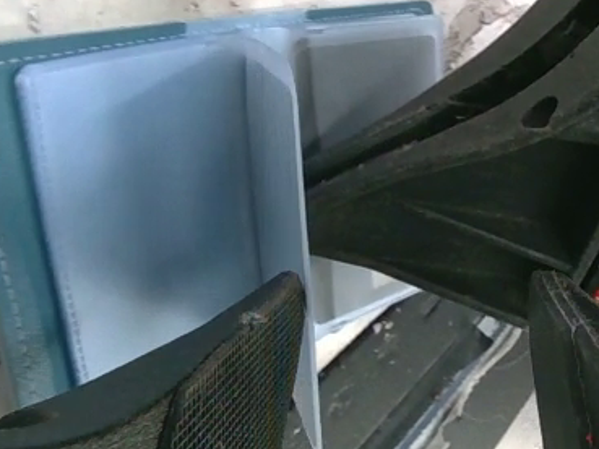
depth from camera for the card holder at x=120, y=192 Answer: 154 mm
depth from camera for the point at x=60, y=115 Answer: 144 mm
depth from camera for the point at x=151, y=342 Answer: 164 mm
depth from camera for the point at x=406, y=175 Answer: 171 mm
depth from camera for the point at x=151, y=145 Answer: 155 mm
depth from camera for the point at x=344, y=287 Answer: 221 mm
